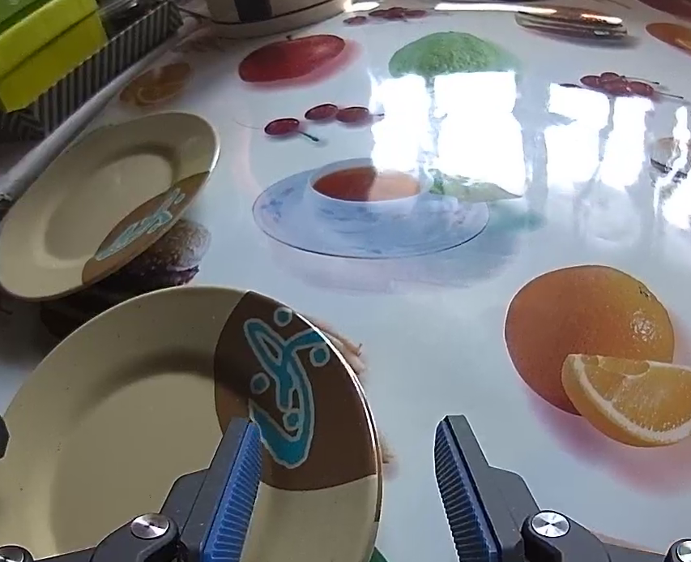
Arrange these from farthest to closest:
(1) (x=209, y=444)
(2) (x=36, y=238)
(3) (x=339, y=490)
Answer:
1. (2) (x=36, y=238)
2. (1) (x=209, y=444)
3. (3) (x=339, y=490)

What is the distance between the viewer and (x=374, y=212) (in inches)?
8.61

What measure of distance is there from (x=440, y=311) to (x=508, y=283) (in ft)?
0.094

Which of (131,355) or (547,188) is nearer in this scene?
(131,355)

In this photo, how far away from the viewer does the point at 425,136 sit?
0.250m

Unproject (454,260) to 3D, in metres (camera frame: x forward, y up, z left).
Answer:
(0.193, 0.008, -0.043)

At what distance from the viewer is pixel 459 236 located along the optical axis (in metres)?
0.201

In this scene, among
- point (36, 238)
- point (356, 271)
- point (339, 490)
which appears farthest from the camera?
point (36, 238)

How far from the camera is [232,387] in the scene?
6.18 inches

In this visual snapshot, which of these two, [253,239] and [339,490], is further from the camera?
[253,239]

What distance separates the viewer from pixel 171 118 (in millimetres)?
283

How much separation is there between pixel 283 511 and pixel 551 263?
0.437ft

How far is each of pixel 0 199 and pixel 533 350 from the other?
39.8 centimetres

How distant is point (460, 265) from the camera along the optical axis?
7.51 inches

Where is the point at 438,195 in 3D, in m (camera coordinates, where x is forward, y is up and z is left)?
(0.219, 0.038, -0.042)

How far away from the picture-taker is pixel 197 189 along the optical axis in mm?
223

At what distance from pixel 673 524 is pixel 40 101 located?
1.631ft

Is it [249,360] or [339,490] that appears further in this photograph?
[249,360]

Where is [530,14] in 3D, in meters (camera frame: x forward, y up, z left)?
(0.349, 0.222, -0.152)

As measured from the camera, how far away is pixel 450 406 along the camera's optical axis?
15.4cm

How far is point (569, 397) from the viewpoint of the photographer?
5.78 inches

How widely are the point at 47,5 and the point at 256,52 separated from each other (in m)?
0.231

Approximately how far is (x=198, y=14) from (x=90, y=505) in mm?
560
